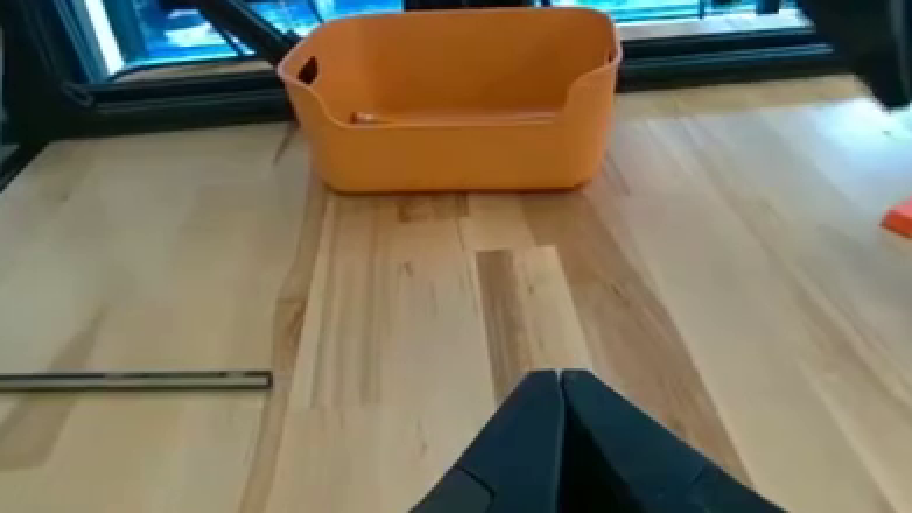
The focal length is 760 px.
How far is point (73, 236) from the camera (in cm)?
45.3
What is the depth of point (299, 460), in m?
0.29
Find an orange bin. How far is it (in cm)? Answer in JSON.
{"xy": [451, 99], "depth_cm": 57.1}
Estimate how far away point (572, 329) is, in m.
0.36
